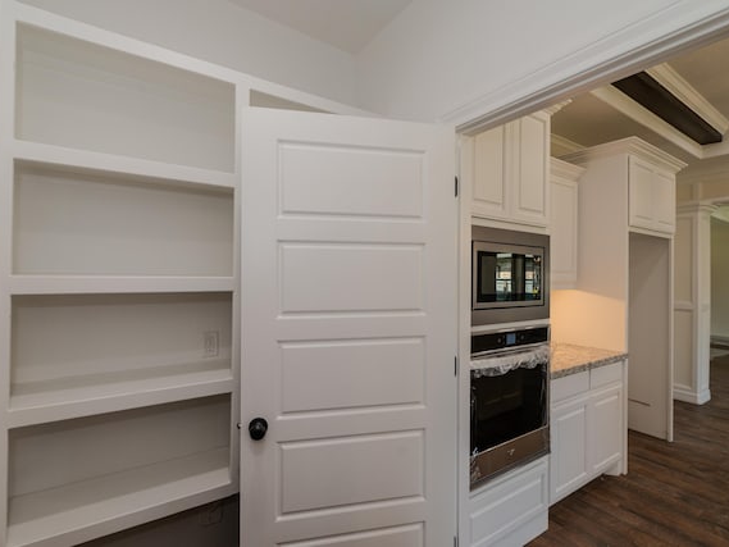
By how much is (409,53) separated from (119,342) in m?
1.94

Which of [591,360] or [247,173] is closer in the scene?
[247,173]

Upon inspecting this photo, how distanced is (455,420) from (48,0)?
2382 mm

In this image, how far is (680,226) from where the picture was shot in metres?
4.21

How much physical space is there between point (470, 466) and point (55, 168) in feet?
7.09

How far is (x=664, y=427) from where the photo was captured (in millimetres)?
3296

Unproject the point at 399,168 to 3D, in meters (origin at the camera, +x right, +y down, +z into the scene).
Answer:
(0.14, -0.43, 1.40)

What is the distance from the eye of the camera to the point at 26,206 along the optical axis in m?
1.25

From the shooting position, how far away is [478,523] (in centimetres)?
167

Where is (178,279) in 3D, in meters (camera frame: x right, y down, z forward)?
(-0.74, 0.03, 1.32)

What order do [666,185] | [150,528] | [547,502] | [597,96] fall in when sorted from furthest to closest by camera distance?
[666,185]
[597,96]
[547,502]
[150,528]

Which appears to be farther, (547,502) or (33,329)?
(547,502)

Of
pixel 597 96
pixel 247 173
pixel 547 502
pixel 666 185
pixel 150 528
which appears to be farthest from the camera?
pixel 666 185

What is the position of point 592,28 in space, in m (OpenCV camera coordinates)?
(0.68, -0.73, 1.04)

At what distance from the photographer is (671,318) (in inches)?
131

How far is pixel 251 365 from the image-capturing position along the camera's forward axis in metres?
1.24

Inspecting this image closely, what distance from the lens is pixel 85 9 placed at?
1352mm

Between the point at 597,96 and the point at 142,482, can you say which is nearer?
the point at 142,482

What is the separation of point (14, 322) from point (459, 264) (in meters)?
1.78

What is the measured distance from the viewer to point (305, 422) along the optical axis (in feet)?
4.23

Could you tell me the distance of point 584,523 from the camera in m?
2.16

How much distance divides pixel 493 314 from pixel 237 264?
4.11 feet

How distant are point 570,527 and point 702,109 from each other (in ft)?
11.1
